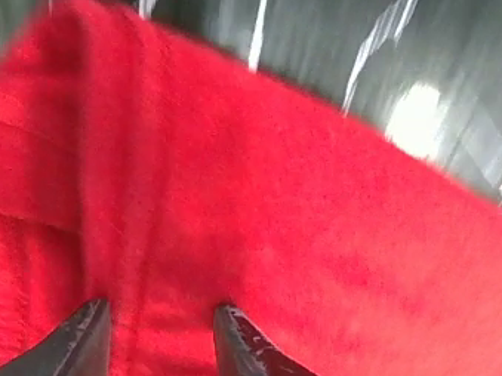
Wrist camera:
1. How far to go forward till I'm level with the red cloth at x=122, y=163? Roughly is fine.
0.02 m
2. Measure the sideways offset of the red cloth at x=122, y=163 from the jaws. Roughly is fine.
0.01 m to the left
